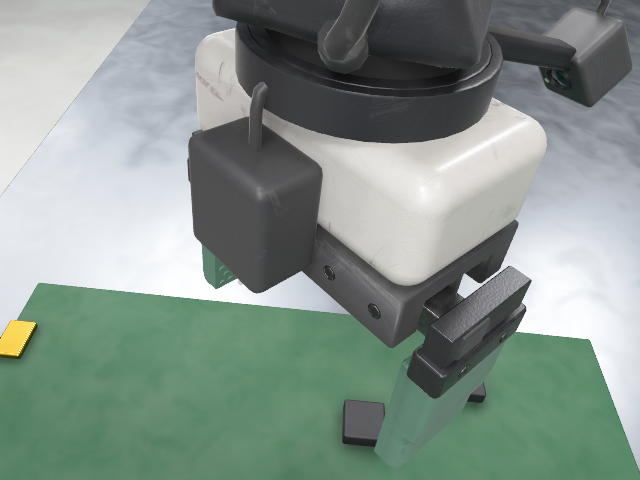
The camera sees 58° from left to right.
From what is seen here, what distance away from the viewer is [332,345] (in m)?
0.495

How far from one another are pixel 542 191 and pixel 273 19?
66.9 cm

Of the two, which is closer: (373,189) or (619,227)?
(373,189)

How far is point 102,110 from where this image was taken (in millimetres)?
774

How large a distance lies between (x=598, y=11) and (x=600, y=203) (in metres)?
0.583

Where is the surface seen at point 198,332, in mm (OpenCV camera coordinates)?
(-103, 78, 491)

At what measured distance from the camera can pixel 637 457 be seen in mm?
463

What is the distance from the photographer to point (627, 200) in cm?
73.3

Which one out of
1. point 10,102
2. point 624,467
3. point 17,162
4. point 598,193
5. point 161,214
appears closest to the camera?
point 624,467

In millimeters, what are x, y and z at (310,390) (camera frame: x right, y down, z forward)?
(-8, 119, 459)

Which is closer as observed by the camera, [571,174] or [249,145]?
[249,145]

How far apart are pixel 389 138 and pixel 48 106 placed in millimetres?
2541

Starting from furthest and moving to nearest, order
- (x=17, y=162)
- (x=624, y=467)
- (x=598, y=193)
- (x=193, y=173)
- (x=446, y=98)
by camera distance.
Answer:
(x=17, y=162) → (x=598, y=193) → (x=624, y=467) → (x=193, y=173) → (x=446, y=98)

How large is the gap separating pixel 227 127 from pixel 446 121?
5.7 cm

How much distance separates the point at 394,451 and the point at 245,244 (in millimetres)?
91

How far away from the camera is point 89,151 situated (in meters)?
0.701

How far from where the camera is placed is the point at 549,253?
641mm

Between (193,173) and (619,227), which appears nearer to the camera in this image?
(193,173)

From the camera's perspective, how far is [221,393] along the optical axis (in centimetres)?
45.0

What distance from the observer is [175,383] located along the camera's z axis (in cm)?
45.2

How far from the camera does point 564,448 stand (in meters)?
0.442

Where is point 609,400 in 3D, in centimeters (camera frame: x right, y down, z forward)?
(23.9, 13.3, 48.0)

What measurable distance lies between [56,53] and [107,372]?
2.673 metres
